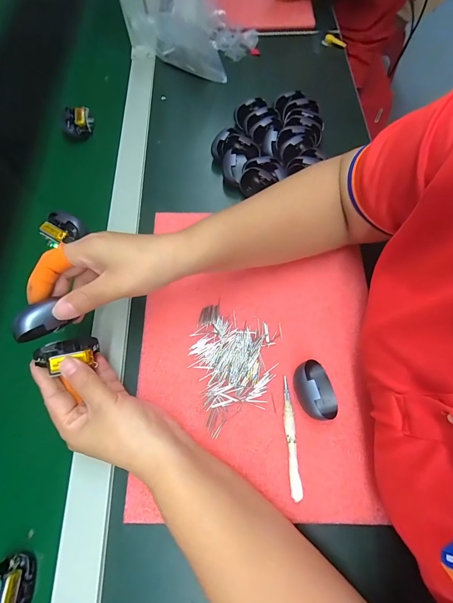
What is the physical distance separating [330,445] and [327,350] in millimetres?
95

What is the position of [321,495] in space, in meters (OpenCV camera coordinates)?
(0.089, 0.183, 0.285)

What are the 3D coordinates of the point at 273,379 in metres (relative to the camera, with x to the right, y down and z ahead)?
(0.050, 0.084, 0.324)

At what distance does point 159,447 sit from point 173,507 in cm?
4.4

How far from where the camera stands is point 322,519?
0.28 meters

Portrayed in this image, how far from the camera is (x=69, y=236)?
0.39m

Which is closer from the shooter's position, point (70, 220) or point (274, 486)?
point (274, 486)

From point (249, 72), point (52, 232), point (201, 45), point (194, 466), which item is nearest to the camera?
point (194, 466)

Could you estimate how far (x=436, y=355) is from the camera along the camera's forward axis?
0.691 ft

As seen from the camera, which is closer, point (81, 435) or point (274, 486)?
point (81, 435)

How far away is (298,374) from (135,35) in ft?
2.07

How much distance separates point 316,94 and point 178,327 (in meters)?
0.60

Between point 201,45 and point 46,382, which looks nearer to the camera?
point 46,382

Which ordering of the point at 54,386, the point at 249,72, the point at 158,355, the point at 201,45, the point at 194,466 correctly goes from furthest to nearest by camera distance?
the point at 249,72
the point at 201,45
the point at 158,355
the point at 54,386
the point at 194,466

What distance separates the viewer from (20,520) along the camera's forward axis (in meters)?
0.53

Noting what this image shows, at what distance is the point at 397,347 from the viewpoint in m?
0.24

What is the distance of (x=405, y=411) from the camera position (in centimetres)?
22.9

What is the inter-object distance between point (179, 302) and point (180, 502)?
0.665 ft

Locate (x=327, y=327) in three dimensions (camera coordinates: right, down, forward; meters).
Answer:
(0.115, 0.030, 0.346)

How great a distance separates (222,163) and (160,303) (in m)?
0.23

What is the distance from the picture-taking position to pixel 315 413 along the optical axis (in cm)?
29.0

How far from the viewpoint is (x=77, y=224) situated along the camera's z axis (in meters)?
0.39

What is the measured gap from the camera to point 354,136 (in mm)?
717
